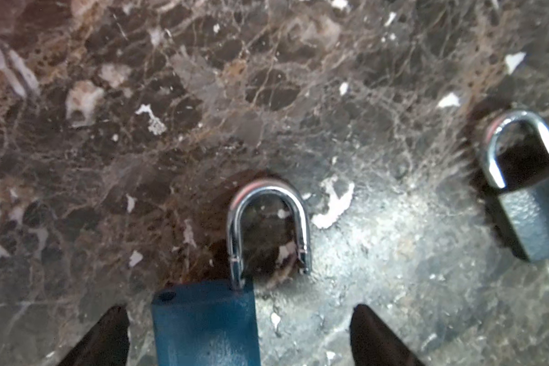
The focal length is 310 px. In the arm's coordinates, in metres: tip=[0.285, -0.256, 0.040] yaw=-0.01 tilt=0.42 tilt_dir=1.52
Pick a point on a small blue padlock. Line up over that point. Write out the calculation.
Small blue padlock: pixel (205, 342)
Where the gripper would land: (232, 299)
Offset right in the image ≈ -0.009 m
Offset up in the image ≈ -0.014 m
Image right, in the arm's axes = (cos(yaw), sin(yaw)) = (cos(-0.01), sin(-0.01)) = (1.000, -0.010)
Image up, in the arm's axes = (-sin(yaw), cos(yaw)) = (0.010, 1.000)
Move = offset right · image right + offset up · image up = -0.009 · (1.000, -0.010) + (-0.014) · (0.010, 1.000) = (-0.009, -0.014) m
Target = tip + move = (0.285, -0.256) + (-0.009, -0.014) = (0.276, -0.270) m
Length of the move = √((-0.009)² + (-0.014)²) = 0.017 m
Lined up before the move (within 0.02 m)? 0.017 < 0.02, so yes
